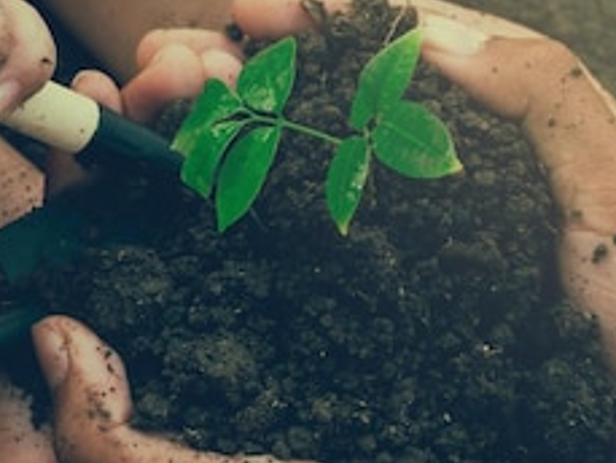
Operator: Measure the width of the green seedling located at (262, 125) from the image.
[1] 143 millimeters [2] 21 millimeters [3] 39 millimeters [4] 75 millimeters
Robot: 4
